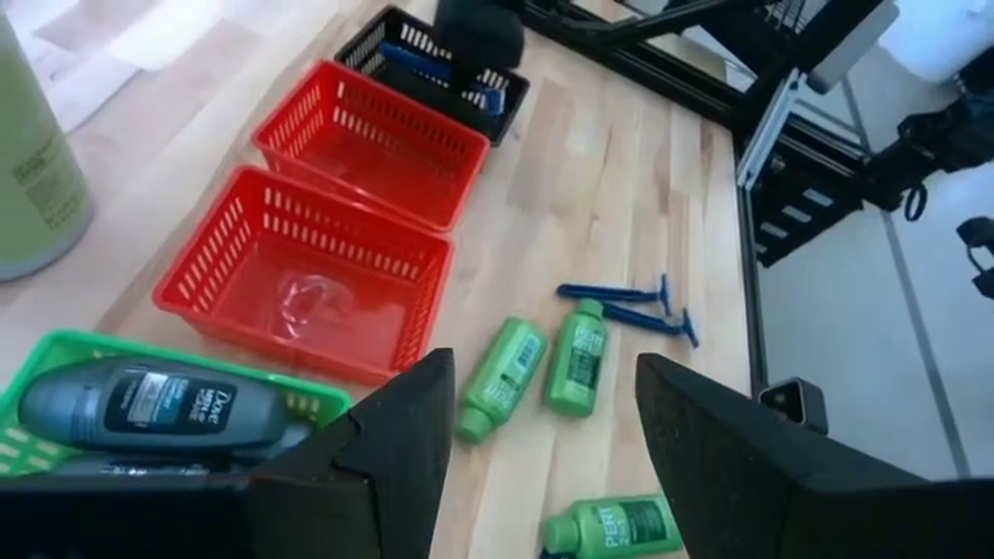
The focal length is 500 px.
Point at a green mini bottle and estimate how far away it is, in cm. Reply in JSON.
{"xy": [491, 396], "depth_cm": 34.4}
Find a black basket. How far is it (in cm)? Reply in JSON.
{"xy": [395, 25], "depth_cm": 48.0}
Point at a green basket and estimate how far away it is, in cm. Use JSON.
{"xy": [319, 402], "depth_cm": 27.9}
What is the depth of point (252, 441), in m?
0.244
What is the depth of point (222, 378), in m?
0.252
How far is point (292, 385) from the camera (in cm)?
27.1
